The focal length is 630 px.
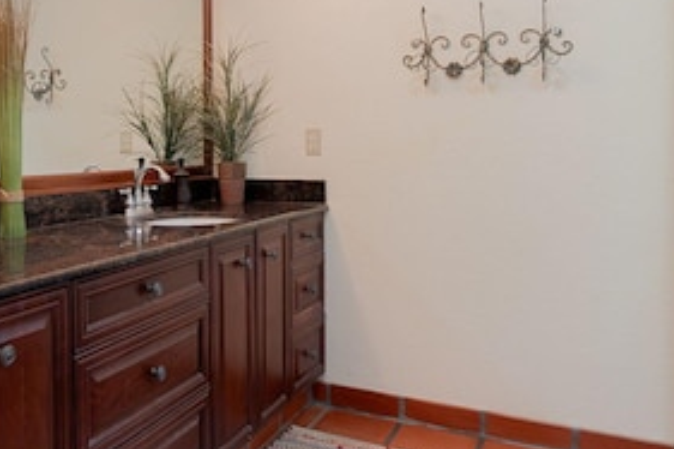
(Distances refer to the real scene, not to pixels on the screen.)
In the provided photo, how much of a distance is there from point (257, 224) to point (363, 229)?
676mm

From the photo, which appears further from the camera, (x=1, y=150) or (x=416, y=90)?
(x=416, y=90)

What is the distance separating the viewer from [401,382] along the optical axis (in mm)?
2709

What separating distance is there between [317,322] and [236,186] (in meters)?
0.65

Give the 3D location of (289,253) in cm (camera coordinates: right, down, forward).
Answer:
(-20, 10, 239)

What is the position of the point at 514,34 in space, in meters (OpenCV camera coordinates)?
(0.61, -0.70, 2.39)

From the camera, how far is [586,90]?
2359mm

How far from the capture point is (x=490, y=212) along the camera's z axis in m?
2.52

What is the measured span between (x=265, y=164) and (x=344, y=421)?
109 centimetres

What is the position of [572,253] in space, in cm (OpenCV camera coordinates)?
(79, 8, 245)

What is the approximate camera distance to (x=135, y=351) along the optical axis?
1536 mm

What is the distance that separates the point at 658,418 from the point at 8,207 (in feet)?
7.28

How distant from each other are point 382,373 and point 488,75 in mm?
1239

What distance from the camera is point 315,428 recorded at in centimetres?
262

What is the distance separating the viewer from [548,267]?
248cm

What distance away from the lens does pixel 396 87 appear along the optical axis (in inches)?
100

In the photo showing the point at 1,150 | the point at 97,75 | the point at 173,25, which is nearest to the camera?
the point at 1,150

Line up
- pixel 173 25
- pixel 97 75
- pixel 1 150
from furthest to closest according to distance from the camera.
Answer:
1. pixel 173 25
2. pixel 97 75
3. pixel 1 150

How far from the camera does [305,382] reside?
263 centimetres

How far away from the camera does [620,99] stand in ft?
7.66

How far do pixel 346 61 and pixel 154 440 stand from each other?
5.34ft

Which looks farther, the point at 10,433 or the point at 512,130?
the point at 512,130
